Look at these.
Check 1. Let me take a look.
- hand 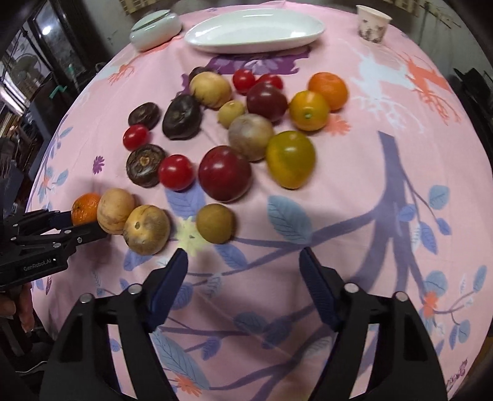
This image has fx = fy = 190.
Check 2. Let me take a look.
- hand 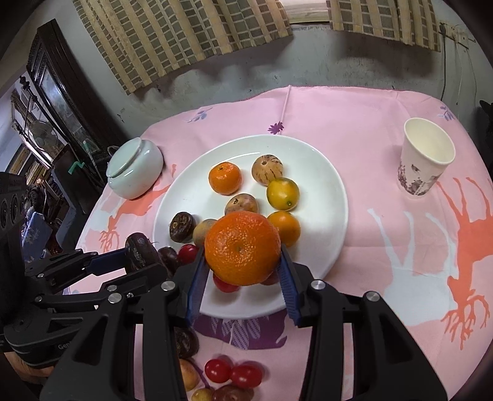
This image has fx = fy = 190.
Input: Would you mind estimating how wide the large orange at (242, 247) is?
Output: A gripper closing on the large orange at (242, 247) needs an opening of about 4.4 cm.
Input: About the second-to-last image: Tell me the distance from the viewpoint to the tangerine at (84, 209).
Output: The range from the camera to the tangerine at (84, 209) is 13.8 cm.
